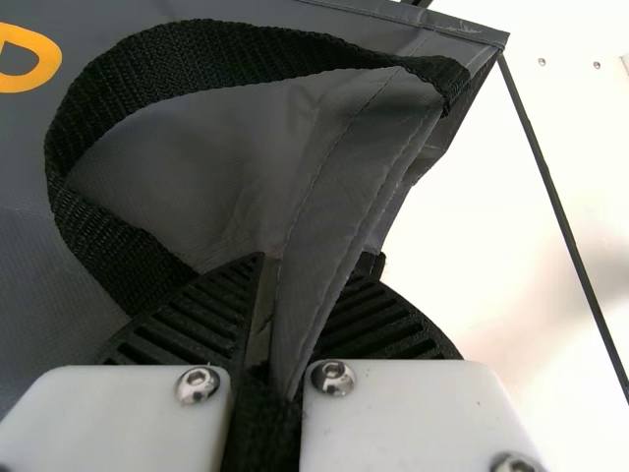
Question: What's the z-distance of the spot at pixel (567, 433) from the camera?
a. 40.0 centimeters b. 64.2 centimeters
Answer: a. 40.0 centimeters

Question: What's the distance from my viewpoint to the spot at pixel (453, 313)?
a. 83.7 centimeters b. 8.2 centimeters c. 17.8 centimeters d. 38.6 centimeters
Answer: d. 38.6 centimeters

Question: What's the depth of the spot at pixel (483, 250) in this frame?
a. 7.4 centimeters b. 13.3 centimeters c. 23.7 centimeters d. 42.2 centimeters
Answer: d. 42.2 centimeters

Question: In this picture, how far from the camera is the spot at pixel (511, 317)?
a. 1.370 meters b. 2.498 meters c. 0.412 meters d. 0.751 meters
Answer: c. 0.412 meters

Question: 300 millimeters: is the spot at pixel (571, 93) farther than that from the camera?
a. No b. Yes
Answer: b. Yes

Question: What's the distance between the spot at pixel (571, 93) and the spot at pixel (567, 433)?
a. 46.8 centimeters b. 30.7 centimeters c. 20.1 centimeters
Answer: a. 46.8 centimeters

